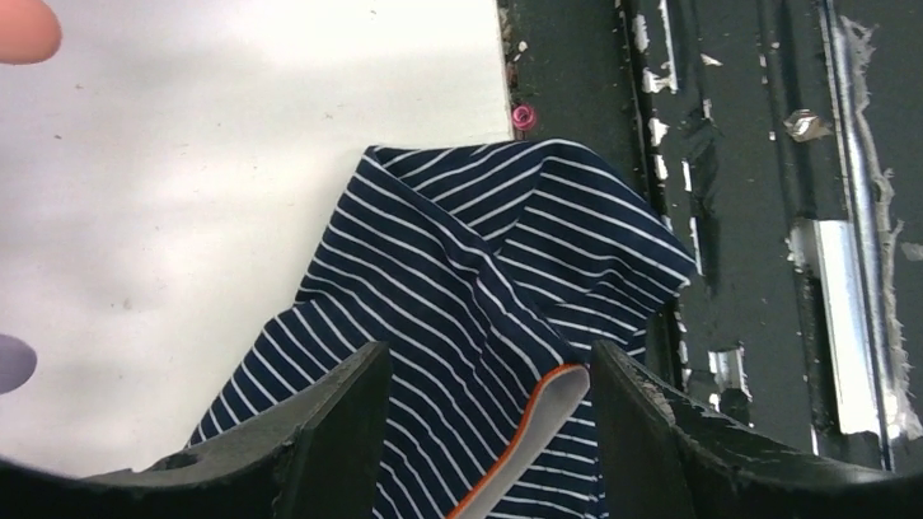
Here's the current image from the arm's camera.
Query: After a quarter turn to the left, which edge would the orange clip be closer to, the top or bottom?
Result: bottom
Query: Would the orange clip get closer to the centre if the camera's view shifted right?
Result: no
